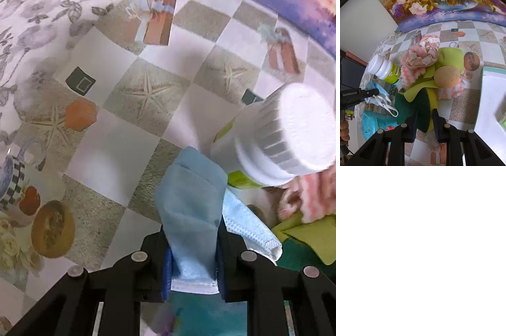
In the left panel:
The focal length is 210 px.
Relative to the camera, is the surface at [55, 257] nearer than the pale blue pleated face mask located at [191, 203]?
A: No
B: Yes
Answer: A
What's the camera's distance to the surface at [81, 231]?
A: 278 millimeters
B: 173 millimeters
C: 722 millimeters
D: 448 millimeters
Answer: B
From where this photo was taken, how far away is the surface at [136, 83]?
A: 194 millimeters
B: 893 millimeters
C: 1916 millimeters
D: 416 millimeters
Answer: A
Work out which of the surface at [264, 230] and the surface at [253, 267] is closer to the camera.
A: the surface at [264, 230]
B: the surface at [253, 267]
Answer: B
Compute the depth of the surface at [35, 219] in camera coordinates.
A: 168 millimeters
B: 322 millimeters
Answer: A
